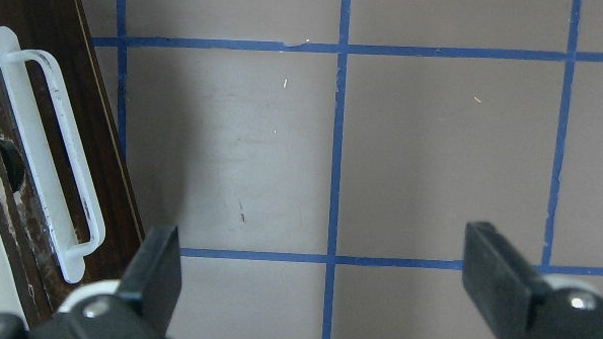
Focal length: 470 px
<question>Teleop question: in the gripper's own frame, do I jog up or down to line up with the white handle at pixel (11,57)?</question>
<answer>Up</answer>
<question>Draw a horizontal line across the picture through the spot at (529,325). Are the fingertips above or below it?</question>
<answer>Above</answer>
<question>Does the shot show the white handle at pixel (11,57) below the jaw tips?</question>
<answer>No</answer>
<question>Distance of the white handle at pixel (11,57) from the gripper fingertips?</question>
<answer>Approx. 297mm</answer>
